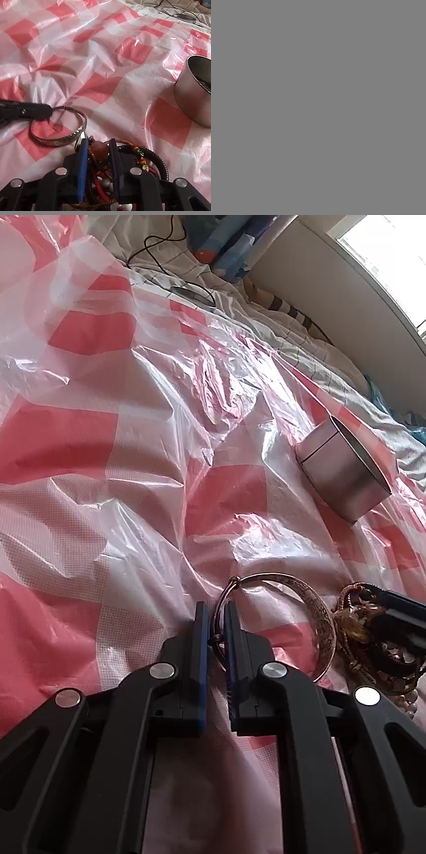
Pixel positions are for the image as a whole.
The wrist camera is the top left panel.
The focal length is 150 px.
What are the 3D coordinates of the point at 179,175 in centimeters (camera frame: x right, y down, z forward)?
(7.6, 7.1, 12.5)

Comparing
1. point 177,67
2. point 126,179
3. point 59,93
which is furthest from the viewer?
point 177,67

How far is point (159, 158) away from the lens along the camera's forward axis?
0.12 m

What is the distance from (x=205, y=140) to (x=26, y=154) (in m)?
0.21

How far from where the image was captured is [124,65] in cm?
24.0

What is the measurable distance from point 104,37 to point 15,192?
0.29m

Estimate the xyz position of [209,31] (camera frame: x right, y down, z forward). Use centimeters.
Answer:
(39.5, -27.7, 40.0)

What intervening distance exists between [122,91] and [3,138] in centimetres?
16.6

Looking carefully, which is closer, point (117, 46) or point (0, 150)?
point (0, 150)

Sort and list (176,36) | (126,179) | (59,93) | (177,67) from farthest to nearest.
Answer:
(176,36) > (177,67) > (59,93) > (126,179)

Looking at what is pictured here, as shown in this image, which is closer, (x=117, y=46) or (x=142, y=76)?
(x=142, y=76)

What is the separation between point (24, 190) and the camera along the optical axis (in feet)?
0.20

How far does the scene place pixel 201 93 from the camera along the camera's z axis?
0.494ft

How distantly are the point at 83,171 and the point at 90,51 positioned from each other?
21.8 centimetres

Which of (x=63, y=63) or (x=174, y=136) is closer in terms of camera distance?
(x=174, y=136)

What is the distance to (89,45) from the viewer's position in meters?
0.26

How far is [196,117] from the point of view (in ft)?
0.55

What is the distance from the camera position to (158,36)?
0.968ft

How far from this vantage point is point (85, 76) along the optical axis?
0.22 metres

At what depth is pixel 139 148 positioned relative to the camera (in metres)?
0.14

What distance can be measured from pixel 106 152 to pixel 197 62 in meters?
0.19

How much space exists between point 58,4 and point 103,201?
1.232 feet

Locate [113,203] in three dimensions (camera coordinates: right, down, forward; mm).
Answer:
(7, 74, 94)
